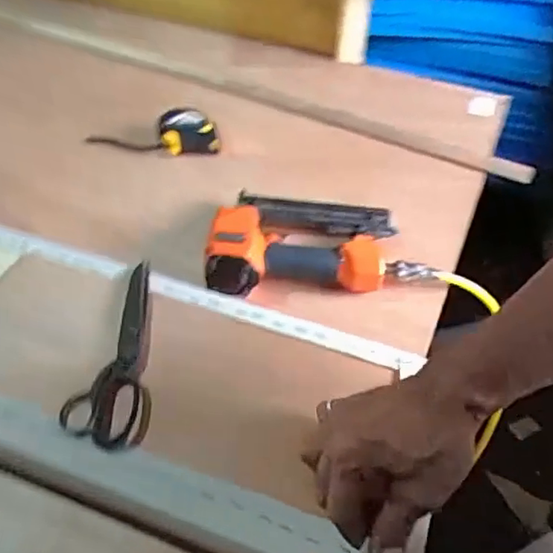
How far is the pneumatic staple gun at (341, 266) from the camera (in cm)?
66.9
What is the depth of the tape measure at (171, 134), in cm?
82.7
